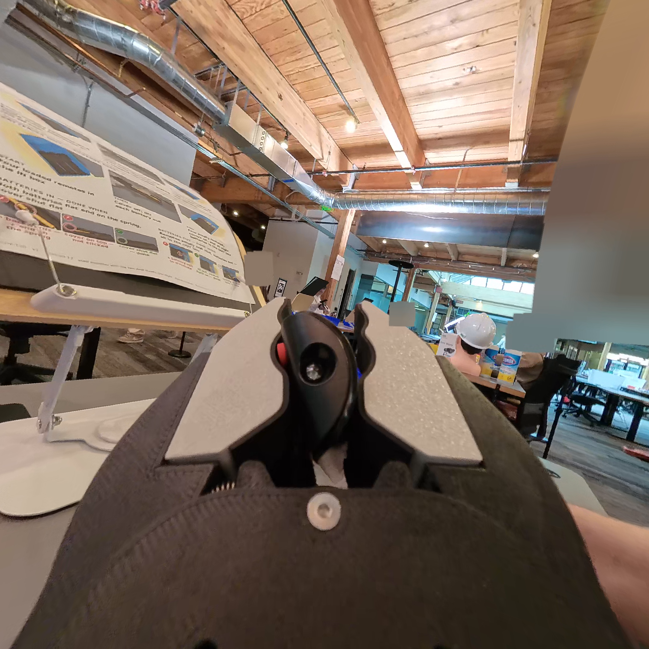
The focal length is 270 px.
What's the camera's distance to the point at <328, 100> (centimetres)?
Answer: Close to 341.8cm.
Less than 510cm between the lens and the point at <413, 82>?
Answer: yes
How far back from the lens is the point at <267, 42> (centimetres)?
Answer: The depth is 281.3cm.
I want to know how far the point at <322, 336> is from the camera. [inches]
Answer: It's 3.5in away.
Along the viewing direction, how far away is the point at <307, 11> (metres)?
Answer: That's 2.424m.
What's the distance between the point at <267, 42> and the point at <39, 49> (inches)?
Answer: That's roughly 95.4in.
